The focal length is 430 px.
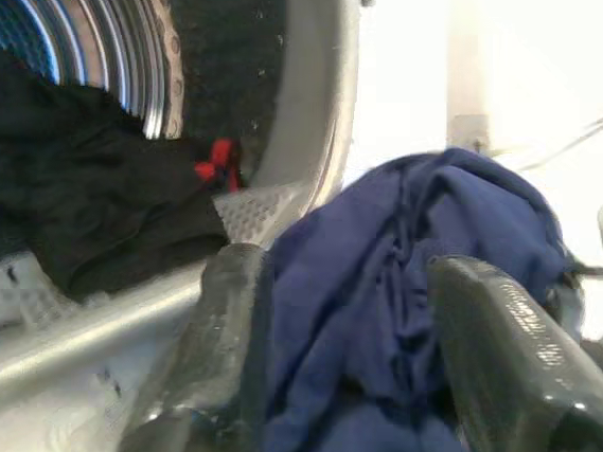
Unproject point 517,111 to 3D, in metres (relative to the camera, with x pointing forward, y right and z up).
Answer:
(0.401, 0.204, 0.108)

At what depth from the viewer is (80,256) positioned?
22.2cm

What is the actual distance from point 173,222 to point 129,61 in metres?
0.520

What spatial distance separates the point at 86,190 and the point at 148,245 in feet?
0.168

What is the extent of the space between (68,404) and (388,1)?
306 millimetres

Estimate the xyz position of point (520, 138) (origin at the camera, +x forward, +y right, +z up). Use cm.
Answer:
(40.4, 20.9, 8.4)

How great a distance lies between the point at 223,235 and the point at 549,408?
0.219 meters

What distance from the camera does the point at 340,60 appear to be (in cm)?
27.8

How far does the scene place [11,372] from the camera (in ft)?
0.591

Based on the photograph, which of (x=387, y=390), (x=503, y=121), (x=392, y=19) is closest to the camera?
(x=387, y=390)

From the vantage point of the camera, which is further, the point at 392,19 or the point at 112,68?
the point at 112,68

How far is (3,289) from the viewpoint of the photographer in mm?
214

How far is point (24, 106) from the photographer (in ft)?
0.859

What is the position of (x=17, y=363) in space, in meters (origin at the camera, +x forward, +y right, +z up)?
(0.183, -0.119, -0.058)

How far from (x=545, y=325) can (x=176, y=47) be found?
691 millimetres

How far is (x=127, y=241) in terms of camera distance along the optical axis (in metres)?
0.239

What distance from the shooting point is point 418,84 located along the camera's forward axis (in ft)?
1.047

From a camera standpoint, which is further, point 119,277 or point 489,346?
point 119,277

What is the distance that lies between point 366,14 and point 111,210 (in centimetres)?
20.6

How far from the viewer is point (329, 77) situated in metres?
0.287

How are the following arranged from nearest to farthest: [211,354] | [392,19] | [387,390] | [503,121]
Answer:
[211,354], [387,390], [392,19], [503,121]

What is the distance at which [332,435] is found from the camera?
0.547ft
